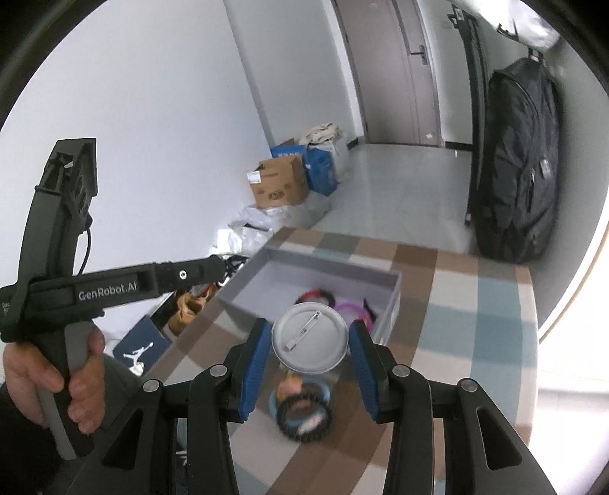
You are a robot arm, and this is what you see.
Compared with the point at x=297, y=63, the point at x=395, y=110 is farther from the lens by 2ft.
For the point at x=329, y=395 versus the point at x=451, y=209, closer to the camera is the point at x=329, y=395.
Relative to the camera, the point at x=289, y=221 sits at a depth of 4ft.
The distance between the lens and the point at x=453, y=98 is 5ft.
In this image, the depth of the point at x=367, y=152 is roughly 7ft.
